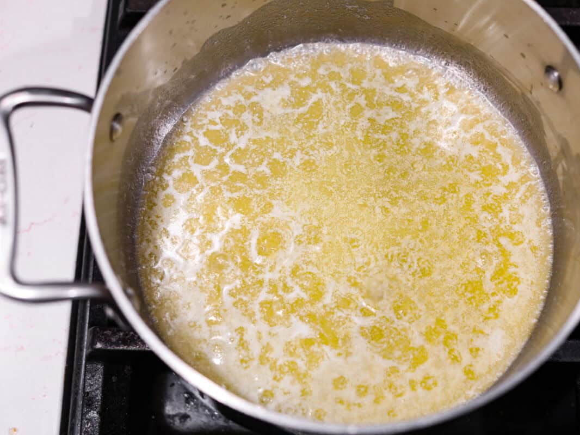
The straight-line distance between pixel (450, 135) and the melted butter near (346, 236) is 3.3 inches.
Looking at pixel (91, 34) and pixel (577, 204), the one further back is pixel (91, 34).
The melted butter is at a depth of 18.7 inches.
